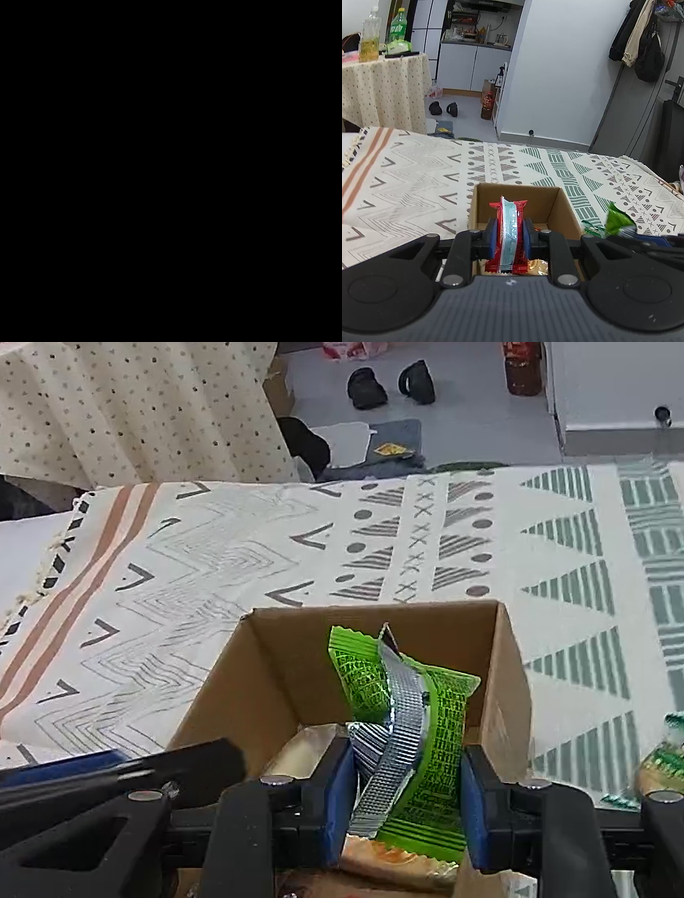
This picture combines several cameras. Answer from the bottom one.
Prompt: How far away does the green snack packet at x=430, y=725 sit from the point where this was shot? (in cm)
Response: 13.4 cm

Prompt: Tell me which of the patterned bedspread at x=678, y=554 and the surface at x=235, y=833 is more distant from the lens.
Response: the patterned bedspread at x=678, y=554

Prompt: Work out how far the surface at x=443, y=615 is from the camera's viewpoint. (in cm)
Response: 31.6 cm

